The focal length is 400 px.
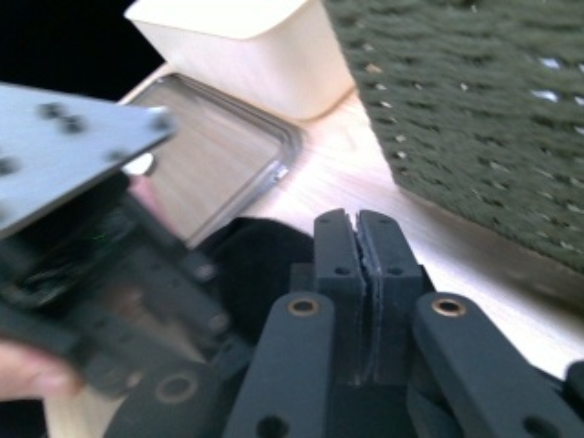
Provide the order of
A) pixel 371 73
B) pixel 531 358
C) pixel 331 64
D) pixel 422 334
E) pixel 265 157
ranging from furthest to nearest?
pixel 265 157
pixel 331 64
pixel 371 73
pixel 531 358
pixel 422 334

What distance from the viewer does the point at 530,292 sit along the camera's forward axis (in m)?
0.149

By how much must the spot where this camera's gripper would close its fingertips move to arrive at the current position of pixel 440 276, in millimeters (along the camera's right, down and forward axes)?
(50, 19, 59)

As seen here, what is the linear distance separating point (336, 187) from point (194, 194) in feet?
0.392

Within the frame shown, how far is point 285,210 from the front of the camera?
24.3cm

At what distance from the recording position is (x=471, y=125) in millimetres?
133

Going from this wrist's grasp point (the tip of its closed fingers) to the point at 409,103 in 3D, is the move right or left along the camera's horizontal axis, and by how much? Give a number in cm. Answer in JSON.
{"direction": "right", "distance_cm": 3.0}

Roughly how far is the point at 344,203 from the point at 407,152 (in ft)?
0.181

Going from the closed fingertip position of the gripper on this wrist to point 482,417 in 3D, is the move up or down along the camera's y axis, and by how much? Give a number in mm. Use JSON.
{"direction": "down", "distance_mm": 18}

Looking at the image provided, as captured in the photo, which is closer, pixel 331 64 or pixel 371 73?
pixel 371 73

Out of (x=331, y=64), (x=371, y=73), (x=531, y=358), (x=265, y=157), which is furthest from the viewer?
(x=265, y=157)

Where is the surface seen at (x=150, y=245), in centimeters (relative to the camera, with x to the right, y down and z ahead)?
(-5.8, 1.1, 16.8)

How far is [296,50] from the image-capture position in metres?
0.243

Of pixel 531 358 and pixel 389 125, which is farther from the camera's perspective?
pixel 389 125

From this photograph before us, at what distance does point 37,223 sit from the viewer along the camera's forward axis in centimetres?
14.1

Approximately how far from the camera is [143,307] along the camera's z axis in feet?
0.535

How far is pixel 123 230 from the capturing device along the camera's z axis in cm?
16.4

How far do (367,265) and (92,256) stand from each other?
4.57 inches

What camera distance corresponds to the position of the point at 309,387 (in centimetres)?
5.2

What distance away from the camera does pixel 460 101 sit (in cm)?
12.9

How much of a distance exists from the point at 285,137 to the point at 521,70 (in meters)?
0.197

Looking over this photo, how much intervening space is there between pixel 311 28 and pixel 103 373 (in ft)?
0.688

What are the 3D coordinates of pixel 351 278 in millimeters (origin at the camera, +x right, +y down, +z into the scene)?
(11, 11, 75)

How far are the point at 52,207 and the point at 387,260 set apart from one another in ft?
0.314

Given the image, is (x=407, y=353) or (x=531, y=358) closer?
(x=407, y=353)

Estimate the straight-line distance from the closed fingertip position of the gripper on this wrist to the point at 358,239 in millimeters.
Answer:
20

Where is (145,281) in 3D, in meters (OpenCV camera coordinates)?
(-0.058, 0.025, 0.162)
